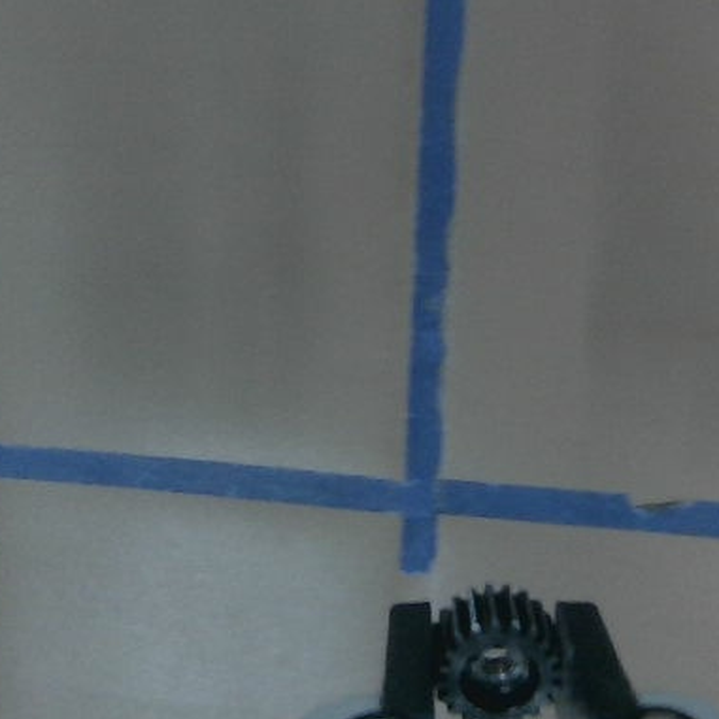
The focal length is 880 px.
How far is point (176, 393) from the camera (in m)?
0.241
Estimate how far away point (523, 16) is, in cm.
21.6
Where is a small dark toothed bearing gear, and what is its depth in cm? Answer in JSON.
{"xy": [502, 655], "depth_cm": 14.0}
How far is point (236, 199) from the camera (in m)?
0.231
